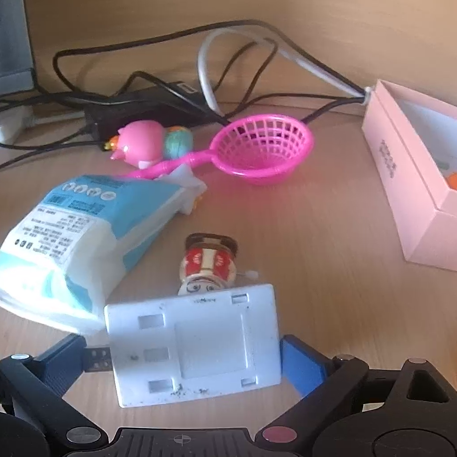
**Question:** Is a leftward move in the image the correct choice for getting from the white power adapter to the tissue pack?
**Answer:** yes

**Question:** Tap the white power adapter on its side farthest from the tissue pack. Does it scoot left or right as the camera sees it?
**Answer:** left

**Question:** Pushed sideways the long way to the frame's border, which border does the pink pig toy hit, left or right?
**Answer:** right

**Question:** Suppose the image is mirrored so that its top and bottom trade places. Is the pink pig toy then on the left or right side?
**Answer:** left

